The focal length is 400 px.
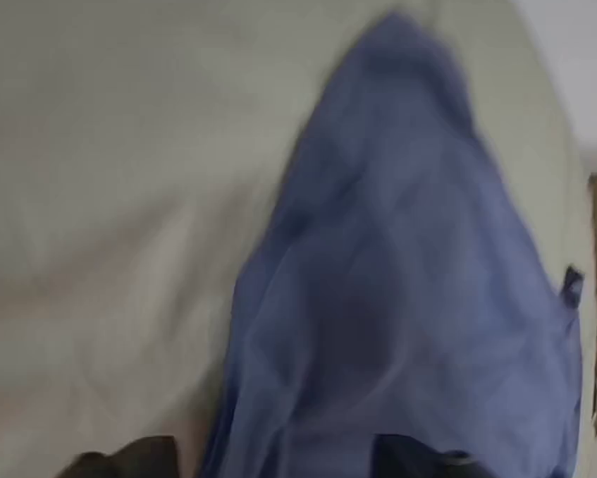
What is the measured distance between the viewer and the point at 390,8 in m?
0.318

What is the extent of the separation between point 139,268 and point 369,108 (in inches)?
7.30

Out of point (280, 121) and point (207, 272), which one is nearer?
point (207, 272)

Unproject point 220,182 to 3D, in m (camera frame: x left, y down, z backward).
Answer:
(0.034, -0.025, -0.174)

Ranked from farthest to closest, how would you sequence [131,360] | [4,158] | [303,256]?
[303,256] > [131,360] > [4,158]

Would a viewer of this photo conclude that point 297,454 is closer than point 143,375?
No

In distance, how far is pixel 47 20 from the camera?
0.410 ft

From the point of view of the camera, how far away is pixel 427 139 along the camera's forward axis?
0.298 meters

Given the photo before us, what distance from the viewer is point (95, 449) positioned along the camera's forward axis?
0.119 m

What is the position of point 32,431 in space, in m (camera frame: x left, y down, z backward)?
(0.090, 0.064, -0.106)

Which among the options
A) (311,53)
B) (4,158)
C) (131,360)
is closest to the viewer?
(4,158)

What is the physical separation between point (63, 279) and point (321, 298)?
12.2 cm

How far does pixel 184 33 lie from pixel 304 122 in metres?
0.080

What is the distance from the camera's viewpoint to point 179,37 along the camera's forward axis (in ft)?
0.549

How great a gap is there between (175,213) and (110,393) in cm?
7.4

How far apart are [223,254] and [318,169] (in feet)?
0.251

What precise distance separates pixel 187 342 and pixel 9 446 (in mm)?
80

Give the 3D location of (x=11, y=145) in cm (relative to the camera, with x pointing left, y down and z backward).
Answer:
(9.9, -3.5, -11.4)

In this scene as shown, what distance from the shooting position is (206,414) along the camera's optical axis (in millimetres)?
152

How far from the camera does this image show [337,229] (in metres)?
0.216

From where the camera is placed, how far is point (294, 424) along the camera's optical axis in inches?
6.92

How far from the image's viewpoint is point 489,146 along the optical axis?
414 millimetres

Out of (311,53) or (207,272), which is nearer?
(207,272)
